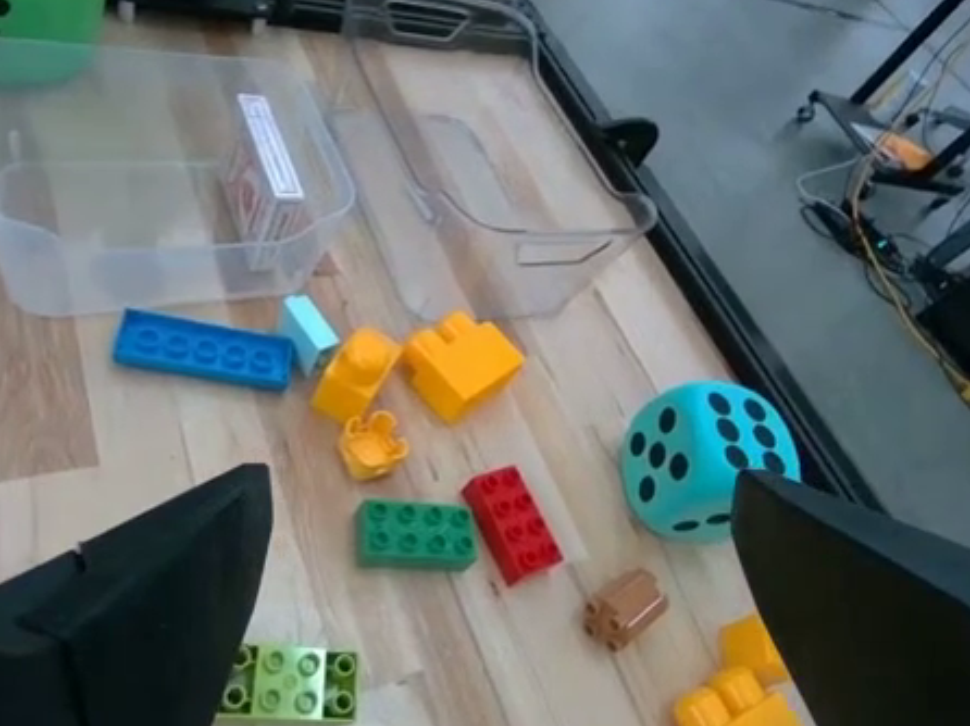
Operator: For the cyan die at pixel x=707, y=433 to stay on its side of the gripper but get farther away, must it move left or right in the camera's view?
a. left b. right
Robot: b. right
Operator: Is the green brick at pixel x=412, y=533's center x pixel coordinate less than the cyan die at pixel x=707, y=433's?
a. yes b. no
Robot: a. yes
